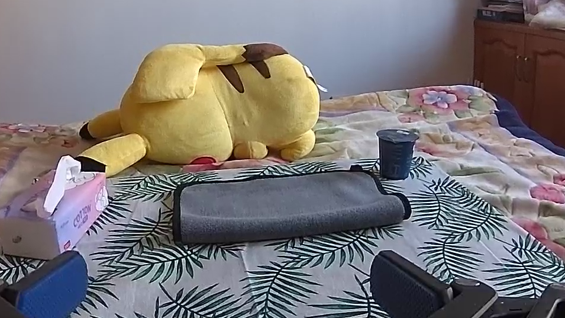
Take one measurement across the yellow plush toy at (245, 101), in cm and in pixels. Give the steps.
Physical span ≈ 46.1 cm
Edge pixels: (108, 110), (320, 97)
Span in pixels = sqrt((320 - 108)^2 + (110 - 97)^2) = 212 px
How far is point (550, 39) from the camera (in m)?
1.350
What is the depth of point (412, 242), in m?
0.492
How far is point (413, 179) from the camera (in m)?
0.673
